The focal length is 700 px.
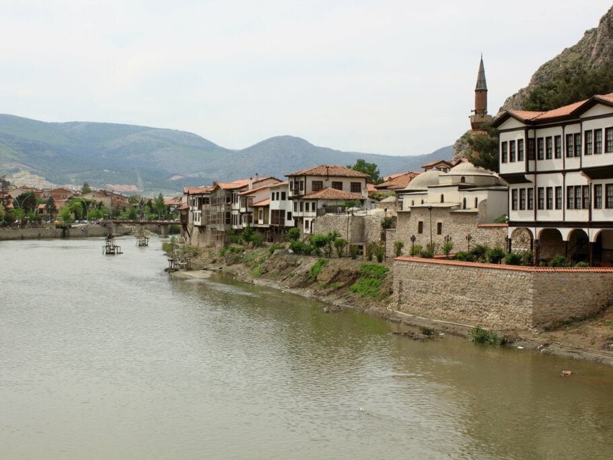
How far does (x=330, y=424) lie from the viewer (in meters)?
22.5

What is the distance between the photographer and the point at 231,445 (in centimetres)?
2099

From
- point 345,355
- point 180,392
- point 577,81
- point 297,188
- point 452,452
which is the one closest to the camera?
point 452,452

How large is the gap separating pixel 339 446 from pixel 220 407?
211 inches

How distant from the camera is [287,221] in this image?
67.9 metres

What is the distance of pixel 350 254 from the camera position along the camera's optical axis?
172 feet

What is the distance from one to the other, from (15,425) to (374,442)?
11.5m

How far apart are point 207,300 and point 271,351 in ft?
56.0

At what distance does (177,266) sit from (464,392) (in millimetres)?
48475

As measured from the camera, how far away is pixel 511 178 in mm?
38557

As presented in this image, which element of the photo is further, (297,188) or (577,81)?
(297,188)

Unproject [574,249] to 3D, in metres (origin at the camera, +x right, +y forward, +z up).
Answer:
(14.40, 37.56, -1.05)

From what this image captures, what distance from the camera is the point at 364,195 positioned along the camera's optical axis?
66372mm

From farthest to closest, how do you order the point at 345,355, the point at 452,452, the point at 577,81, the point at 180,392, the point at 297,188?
the point at 297,188 → the point at 577,81 → the point at 345,355 → the point at 180,392 → the point at 452,452

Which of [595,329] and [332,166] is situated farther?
[332,166]

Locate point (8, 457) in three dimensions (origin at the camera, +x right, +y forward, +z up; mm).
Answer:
(-8567, 20082, -6537)

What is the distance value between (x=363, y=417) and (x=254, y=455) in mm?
4372

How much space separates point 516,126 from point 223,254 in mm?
41763

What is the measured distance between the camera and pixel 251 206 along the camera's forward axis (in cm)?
7544

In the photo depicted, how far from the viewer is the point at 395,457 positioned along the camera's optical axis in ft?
65.6

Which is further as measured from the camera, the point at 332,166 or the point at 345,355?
the point at 332,166

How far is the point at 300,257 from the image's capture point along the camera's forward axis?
185 ft

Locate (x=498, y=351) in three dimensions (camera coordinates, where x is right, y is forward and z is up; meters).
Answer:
(8.29, 30.09, -5.25)
